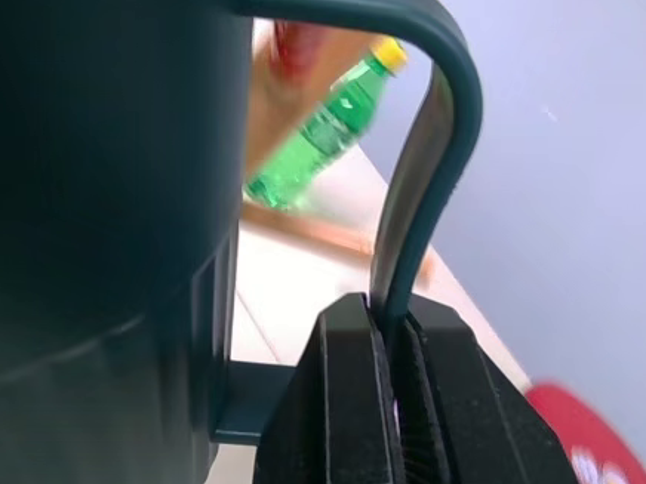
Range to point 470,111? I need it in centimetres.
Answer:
7 centimetres
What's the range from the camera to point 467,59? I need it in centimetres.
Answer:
6 centimetres
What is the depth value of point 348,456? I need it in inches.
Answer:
2 inches
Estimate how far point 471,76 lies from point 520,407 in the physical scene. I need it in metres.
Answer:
0.04 metres
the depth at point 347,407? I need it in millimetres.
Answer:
63 millimetres
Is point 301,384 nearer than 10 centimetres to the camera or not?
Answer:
yes
